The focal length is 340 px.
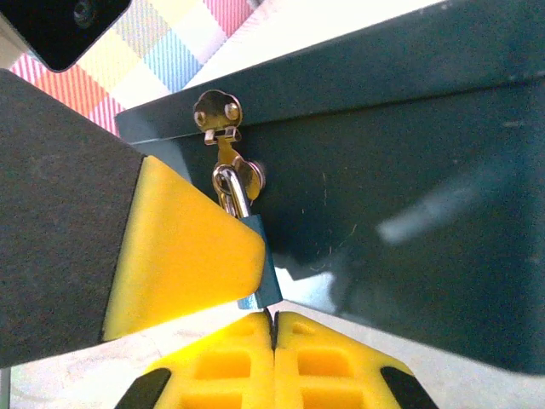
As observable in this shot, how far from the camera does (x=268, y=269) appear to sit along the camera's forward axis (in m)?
0.09

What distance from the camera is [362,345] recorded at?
71 millimetres

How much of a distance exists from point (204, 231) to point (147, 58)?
0.66 metres

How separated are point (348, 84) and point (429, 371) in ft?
0.43

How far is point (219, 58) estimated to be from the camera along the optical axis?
0.60 metres

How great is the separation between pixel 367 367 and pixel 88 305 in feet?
0.17

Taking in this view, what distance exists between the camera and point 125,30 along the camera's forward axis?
0.60 meters

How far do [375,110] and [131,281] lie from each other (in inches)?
2.36

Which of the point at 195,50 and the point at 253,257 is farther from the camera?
the point at 195,50

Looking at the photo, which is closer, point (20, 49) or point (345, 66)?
point (345, 66)

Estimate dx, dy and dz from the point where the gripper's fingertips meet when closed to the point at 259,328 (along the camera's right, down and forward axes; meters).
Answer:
(-0.004, -0.006, -0.013)

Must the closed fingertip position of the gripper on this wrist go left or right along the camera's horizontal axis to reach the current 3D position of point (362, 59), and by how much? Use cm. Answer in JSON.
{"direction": "right", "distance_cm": 1.8}

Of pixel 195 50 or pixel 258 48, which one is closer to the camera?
pixel 258 48

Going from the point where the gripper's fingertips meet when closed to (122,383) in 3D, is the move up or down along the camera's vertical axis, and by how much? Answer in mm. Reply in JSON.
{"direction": "down", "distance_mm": 99}

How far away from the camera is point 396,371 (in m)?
0.06

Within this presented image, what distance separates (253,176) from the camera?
0.10 m

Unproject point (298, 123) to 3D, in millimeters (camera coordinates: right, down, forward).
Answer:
(8, -21, 85)

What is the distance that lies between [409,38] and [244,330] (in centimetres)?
7.1

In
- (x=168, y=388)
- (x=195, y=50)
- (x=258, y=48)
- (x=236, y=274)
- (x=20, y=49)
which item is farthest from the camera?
(x=195, y=50)

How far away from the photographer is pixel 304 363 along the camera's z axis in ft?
0.24

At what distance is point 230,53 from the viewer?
0.58 meters

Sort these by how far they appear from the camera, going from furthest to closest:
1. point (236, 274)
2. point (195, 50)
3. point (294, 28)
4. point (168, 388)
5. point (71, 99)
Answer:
point (195, 50)
point (71, 99)
point (294, 28)
point (236, 274)
point (168, 388)

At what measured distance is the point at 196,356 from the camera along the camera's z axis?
6.8cm

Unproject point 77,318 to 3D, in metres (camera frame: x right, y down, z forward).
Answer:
(-0.033, 0.020, 0.058)

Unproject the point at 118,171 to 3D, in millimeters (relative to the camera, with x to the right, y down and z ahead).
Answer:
(-28, -6, 61)

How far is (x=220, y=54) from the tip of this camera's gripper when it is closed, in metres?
0.61
